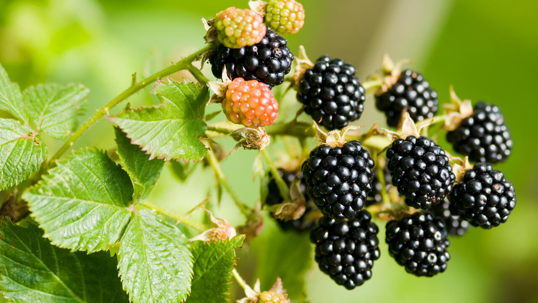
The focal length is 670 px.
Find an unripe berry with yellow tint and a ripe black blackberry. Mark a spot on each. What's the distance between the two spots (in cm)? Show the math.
Unripe berry with yellow tint: pixel (249, 103), depth ≈ 19.1 cm
Ripe black blackberry: pixel (255, 61), depth ≈ 19.6 cm
Gap across the image ≈ 1.3 cm
Depth gap = 19.6 - 19.1 = 0.5 cm
Total distance = √(gap across the image² + depth gap²) = √(1.3² + 0.5²) = 1.4 cm
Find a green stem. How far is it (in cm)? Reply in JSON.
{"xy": [121, 99], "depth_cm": 19.8}
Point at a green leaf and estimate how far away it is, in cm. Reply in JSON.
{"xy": [83, 202], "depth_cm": 19.2}
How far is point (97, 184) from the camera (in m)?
0.195
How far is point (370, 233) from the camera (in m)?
0.222
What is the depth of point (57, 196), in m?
0.187
